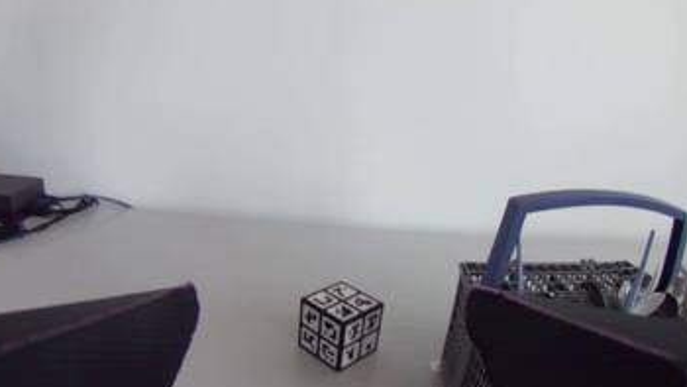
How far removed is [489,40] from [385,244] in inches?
15.60

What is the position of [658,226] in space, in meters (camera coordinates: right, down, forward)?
(0.724, 0.079, 0.836)

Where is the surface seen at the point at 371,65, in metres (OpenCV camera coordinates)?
(0.048, -0.213, 0.722)

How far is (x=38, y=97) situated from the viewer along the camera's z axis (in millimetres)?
712

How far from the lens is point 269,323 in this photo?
49.1 cm

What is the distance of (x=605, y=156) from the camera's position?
2.566 feet

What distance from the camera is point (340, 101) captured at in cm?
73.9

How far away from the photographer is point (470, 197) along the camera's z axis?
2.618 ft

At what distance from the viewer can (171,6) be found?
0.68 meters

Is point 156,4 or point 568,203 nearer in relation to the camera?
point 568,203

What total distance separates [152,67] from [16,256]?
39.4 centimetres

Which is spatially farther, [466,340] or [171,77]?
[171,77]

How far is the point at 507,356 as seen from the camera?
0.09 m

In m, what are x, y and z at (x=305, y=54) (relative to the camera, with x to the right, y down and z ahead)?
(-0.063, -0.232, 0.713)

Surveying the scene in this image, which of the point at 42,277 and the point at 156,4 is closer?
the point at 42,277

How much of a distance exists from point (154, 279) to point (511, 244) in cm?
44.7

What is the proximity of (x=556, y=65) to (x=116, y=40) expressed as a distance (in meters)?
0.80

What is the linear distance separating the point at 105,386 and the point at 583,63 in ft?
2.86

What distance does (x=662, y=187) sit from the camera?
80.6 cm

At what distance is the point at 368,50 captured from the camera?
0.71m

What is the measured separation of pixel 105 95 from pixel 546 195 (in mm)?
739

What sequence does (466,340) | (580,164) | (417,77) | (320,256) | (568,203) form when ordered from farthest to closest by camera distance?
(580,164) → (417,77) → (320,256) → (466,340) → (568,203)

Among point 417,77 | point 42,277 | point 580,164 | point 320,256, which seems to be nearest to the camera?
point 42,277
